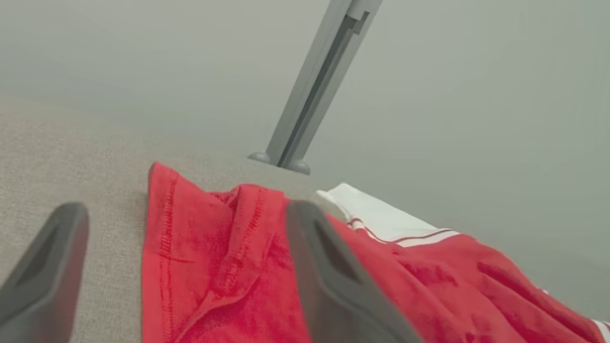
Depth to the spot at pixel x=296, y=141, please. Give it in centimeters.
Estimated at 83.9 cm.
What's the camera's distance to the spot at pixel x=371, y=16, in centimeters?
Approximately 75.5 cm.
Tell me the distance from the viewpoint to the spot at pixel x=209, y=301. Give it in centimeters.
26.9 cm or so.
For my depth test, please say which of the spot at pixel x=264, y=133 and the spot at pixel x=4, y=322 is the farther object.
The spot at pixel x=264, y=133, it's more distant.
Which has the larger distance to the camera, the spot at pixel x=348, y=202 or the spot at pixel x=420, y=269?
My answer is the spot at pixel x=348, y=202.
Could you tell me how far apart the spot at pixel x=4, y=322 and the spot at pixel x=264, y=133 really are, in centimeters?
My estimate is 74.9 cm.
